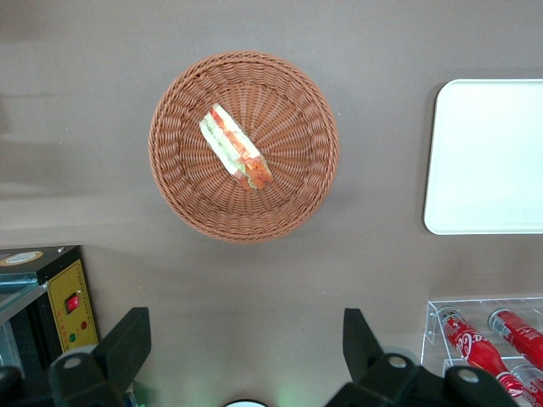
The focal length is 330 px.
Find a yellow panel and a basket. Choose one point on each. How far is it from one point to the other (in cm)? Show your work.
Yellow panel: at (59, 297), depth ≈ 52.8 cm
Basket: at (181, 203), depth ≈ 53.1 cm
Offset in the image plane ≈ 24.9 cm
Depth offset = 53.1 - 52.8 = 0.3 cm
Total distance = √(offset in the image plane² + depth offset²) = √(24.9² + 0.3²) = 24.9 cm
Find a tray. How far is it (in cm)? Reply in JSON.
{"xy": [489, 156], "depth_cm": 56.7}
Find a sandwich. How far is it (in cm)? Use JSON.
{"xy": [236, 158], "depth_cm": 44.4}
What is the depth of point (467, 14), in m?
0.516
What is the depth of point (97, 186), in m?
0.574
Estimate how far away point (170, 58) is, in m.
0.526
